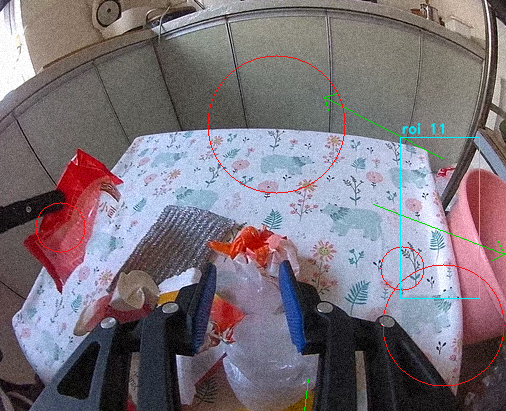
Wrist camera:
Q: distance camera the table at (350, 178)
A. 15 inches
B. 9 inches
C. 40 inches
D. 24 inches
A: B
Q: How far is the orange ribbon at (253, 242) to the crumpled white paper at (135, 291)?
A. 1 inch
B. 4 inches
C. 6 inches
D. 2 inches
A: B
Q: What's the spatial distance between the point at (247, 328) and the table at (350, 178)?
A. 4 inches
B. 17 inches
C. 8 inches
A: C
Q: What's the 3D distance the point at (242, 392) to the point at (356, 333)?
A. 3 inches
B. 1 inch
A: A
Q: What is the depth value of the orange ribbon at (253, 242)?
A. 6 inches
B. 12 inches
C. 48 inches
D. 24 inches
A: A
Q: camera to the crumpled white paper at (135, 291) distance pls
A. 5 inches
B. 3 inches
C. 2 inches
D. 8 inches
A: A
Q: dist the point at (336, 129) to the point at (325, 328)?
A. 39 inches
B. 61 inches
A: A
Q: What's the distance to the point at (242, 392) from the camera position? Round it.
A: 3 inches.
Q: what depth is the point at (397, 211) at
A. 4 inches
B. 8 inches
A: B
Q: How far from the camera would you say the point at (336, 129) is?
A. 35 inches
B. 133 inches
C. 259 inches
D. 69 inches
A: A
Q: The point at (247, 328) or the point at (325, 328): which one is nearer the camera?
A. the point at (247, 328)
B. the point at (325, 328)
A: B
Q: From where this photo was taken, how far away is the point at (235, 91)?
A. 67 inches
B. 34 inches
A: B
